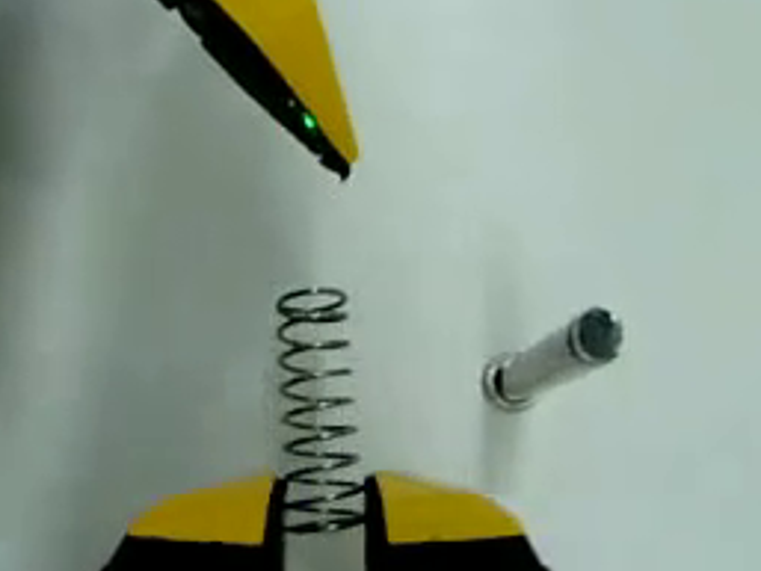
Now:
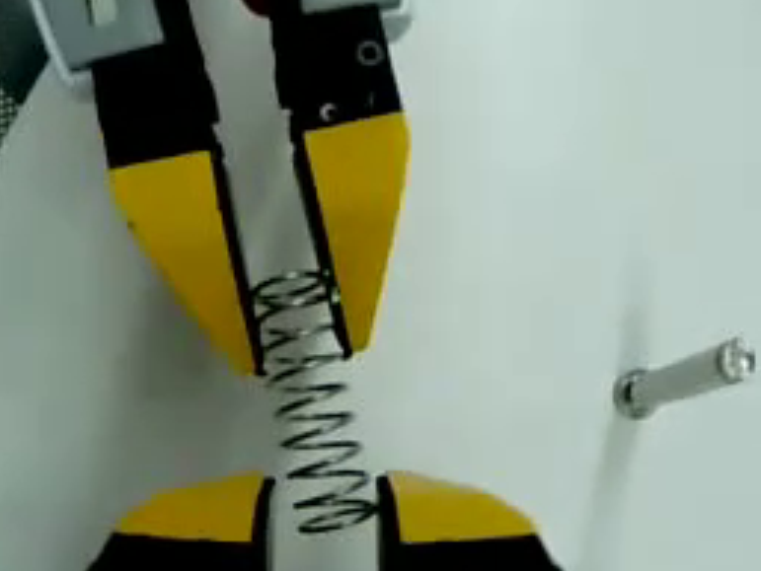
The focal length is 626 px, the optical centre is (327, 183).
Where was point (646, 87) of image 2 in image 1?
[501, 32]
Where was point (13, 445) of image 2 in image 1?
out of view
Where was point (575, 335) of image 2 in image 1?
[431, 322]
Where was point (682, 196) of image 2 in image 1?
[553, 146]
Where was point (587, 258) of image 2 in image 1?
[438, 232]
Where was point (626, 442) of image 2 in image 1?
[507, 438]
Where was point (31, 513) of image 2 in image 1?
out of view
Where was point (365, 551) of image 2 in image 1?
out of view
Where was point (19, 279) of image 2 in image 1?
out of view
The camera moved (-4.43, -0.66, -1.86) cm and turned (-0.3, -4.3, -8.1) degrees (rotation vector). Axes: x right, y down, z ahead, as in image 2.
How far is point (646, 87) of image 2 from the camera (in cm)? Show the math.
Same point in image 1: (501, 32)
Lens distortion: too large to triangulate
Depth by eye ≈ 23.2 cm
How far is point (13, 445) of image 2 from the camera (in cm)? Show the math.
Same point in image 1: out of view, so can't triangulate
Depth by eye ≈ 16.5 cm
